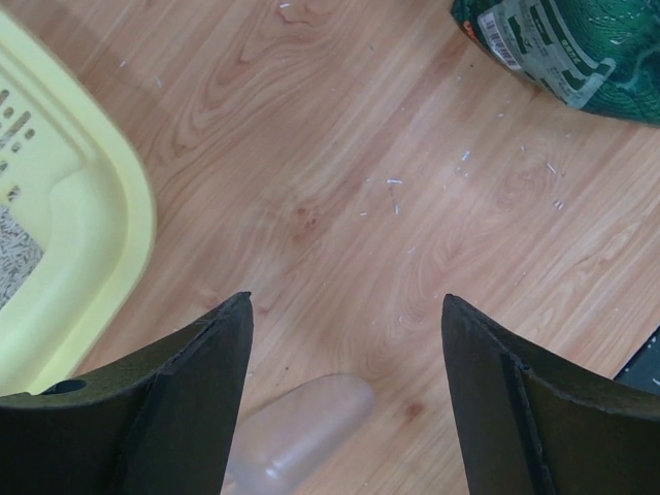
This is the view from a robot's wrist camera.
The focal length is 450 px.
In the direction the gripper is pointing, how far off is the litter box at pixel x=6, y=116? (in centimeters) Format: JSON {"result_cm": 10.2}
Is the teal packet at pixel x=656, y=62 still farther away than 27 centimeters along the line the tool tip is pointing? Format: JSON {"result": false}
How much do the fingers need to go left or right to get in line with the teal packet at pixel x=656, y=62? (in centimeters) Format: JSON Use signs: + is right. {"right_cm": 14.5}
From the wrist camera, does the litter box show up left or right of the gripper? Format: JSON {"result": "left"}
